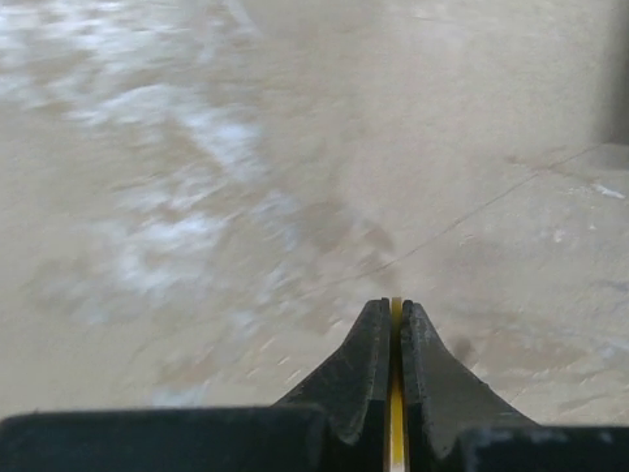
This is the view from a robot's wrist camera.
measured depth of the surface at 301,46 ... 17.8 centimeters.
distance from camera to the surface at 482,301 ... 20.2 centimeters.
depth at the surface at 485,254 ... 19.6 centimeters.
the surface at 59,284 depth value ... 20.9 centimeters.
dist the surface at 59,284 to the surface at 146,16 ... 9.5 centimeters.
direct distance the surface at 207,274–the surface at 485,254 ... 9.8 centimeters.
